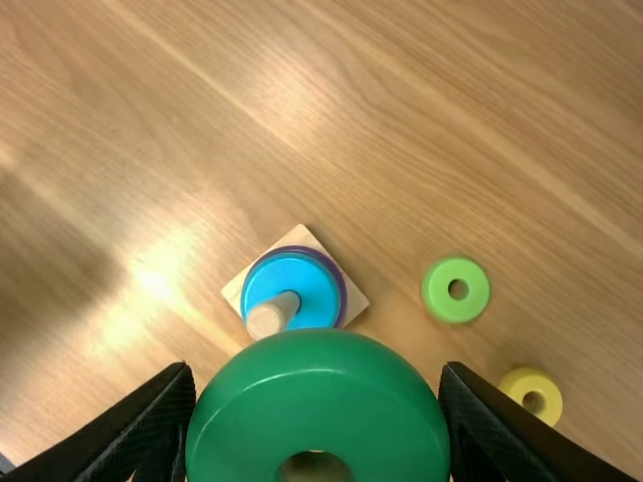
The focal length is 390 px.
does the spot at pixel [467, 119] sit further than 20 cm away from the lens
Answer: Yep.
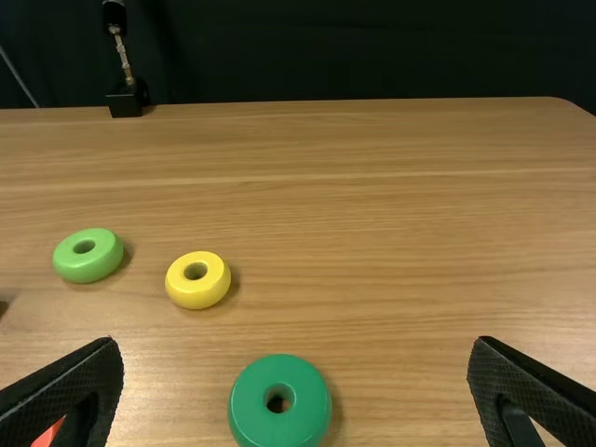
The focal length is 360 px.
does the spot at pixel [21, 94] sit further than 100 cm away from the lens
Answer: Nope.
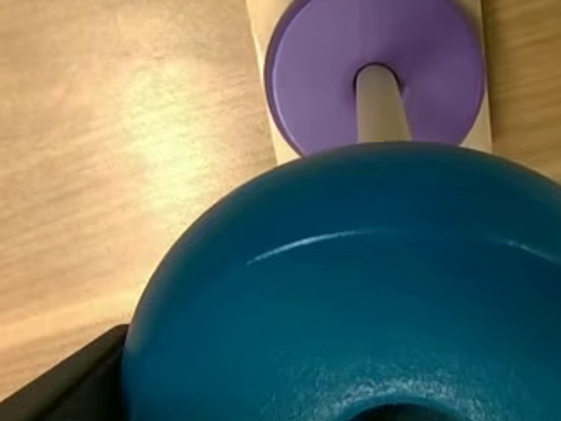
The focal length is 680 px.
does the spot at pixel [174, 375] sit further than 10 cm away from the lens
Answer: Nope.
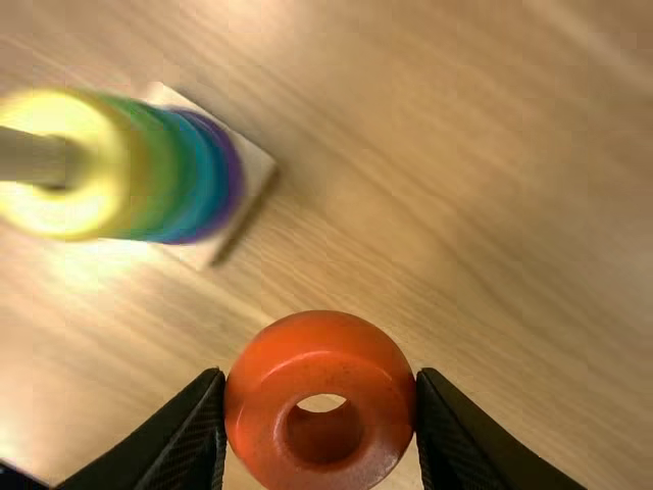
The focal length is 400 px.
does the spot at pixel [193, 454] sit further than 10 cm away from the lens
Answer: Nope.
